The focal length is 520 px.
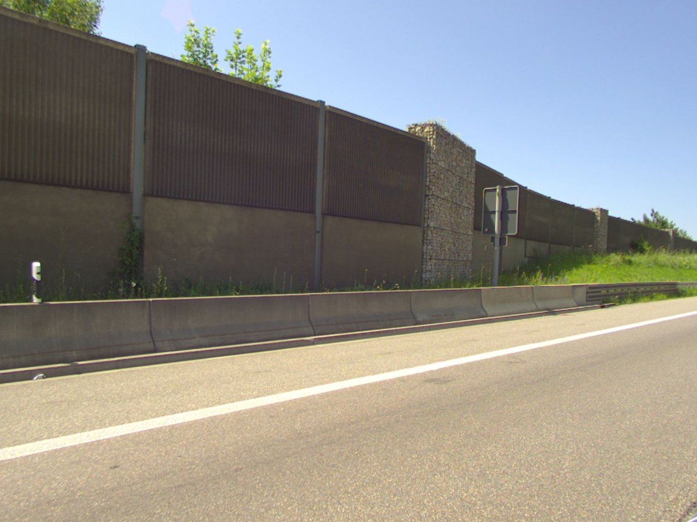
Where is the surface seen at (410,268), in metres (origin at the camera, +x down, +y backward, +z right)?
(0.24, -16.76, 1.91)

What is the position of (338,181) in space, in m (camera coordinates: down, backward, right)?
(-2.05, -14.02, -0.31)

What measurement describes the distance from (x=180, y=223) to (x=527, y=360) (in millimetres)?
6974

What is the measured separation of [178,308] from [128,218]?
234 centimetres

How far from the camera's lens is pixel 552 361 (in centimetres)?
874

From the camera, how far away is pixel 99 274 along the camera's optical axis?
926 centimetres

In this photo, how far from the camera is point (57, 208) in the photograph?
873cm

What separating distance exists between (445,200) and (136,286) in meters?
11.6

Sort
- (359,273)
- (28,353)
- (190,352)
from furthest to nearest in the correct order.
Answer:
(359,273), (190,352), (28,353)

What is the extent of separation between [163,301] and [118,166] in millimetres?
3033

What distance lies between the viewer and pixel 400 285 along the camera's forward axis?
1518cm

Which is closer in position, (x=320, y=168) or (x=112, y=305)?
(x=112, y=305)

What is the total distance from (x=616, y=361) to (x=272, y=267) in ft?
23.4

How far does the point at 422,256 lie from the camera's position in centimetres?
1729

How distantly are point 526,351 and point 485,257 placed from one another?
48.2 ft

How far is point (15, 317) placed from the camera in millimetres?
6595

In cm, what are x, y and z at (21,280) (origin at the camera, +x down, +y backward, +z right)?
(31, -803, -541)

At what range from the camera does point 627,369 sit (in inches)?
323

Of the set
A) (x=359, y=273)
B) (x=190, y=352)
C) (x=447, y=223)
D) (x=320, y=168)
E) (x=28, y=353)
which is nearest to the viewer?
(x=28, y=353)

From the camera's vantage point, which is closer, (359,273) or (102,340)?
(102,340)

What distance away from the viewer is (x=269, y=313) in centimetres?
985

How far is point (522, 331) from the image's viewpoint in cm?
1276

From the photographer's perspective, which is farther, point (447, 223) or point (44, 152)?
point (447, 223)
